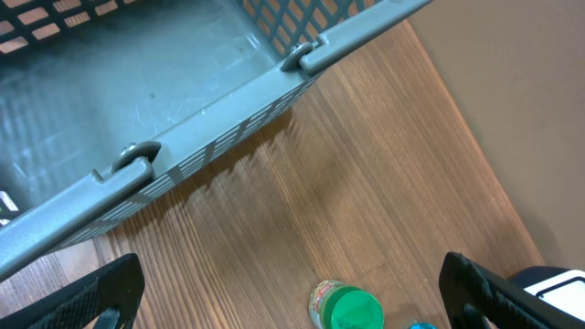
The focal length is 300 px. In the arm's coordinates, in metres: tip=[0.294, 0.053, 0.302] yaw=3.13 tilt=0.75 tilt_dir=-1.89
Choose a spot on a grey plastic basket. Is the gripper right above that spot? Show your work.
Grey plastic basket: pixel (167, 78)
Going straight down, the gripper lands at: (226, 246)
Error right in the image ≈ -0.092 m
Error up in the image ≈ 0.214 m
Image right, in the arm's axes = (cos(yaw), sin(yaw)) = (cos(3.13), sin(3.13)) = (-1.000, 0.012)
Image up, in the arm's axes = (-sin(yaw), cos(yaw)) = (-0.012, -1.000)
Move = error right · image right + error up · image up = -0.092 · (-1.000, 0.012) + 0.214 · (-0.012, -1.000) = (0.089, -0.215) m
Target = tip + move = (0.294, 0.053) + (0.089, -0.215) = (0.383, -0.162) m
Distance to move = √(0.089² + (-0.215)²) = 0.233 m
Lined up (within 0.02 m)? 0.233 ≥ 0.02, so no
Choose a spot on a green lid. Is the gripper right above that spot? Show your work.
Green lid: pixel (356, 313)
Going straight down, the gripper lands at: (226, 246)
Error right in the image ≈ 0.144 m
Error up in the image ≈ -0.070 m
Image right, in the arm's axes = (cos(yaw), sin(yaw)) = (cos(3.13), sin(3.13)) = (-1.000, 0.012)
Image up, in the arm's axes = (-sin(yaw), cos(yaw)) = (-0.012, -1.000)
Move = error right · image right + error up · image up = 0.144 · (-1.000, 0.012) + (-0.070) · (-0.012, -1.000) = (-0.143, 0.072) m
Target = tip + move = (0.294, 0.053) + (-0.143, 0.072) = (0.151, 0.125) m
Distance to move = √((-0.143)² + 0.072²) = 0.160 m
Lined up (within 0.02 m)? 0.160 ≥ 0.02, so no
